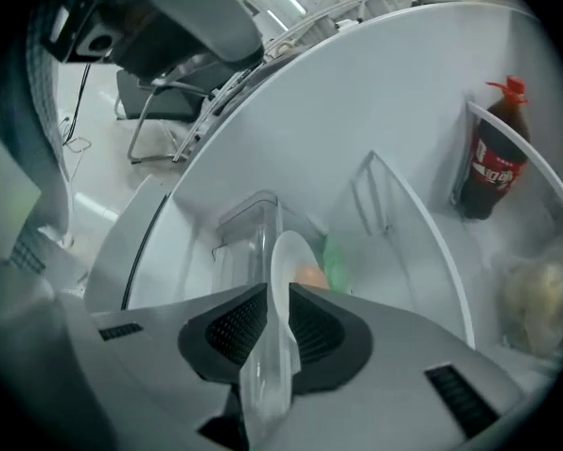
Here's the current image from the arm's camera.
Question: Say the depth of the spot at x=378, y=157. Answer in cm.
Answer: About 15.9cm

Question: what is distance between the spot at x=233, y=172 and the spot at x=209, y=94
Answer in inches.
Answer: About 32.2in

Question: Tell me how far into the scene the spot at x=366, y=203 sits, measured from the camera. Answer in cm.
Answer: About 25.9cm

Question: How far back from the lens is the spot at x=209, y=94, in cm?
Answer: About 55.9cm

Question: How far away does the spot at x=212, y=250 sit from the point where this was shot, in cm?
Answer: About 24.9cm

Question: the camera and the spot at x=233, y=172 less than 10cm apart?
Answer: No

